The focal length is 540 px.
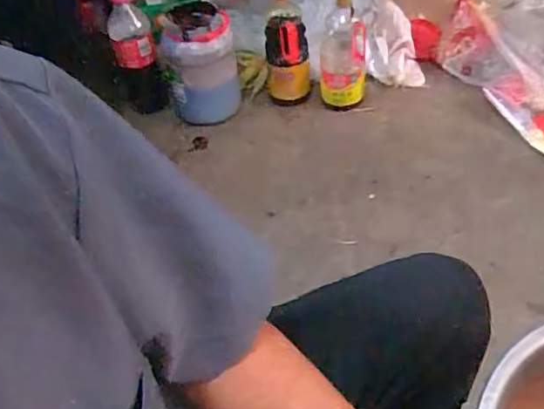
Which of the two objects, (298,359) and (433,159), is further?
(433,159)

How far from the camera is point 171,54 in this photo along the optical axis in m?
1.222

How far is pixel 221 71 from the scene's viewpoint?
4.076ft

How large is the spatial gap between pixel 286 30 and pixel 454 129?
1.525 ft

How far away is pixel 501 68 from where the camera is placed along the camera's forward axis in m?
1.317

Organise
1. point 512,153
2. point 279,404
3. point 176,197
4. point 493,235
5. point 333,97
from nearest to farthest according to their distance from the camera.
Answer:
1. point 176,197
2. point 279,404
3. point 493,235
4. point 512,153
5. point 333,97

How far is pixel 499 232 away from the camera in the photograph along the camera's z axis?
110.2 cm

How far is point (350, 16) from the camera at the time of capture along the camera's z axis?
122.3 cm

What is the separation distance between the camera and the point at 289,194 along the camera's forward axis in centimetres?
119.3

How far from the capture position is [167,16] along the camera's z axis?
121.0 centimetres

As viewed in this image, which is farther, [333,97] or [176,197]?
[333,97]

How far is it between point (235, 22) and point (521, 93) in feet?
2.579

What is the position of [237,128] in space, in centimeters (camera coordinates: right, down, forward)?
(-8.3, -18.3, 130.8)

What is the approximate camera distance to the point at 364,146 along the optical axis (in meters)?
1.251

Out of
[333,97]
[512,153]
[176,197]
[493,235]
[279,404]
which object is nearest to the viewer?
[176,197]

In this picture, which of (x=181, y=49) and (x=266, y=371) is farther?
(x=181, y=49)

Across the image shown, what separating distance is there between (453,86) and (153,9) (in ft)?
2.529

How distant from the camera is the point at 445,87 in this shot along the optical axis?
1393mm

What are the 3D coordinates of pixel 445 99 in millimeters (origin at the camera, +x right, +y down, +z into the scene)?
(440, -266, 1370)

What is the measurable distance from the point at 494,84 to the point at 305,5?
1.840 ft

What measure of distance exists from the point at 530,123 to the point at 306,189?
1.855 ft

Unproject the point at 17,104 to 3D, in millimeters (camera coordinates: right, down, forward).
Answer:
(-97, -38, 209)

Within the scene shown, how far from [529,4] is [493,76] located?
27.7 cm
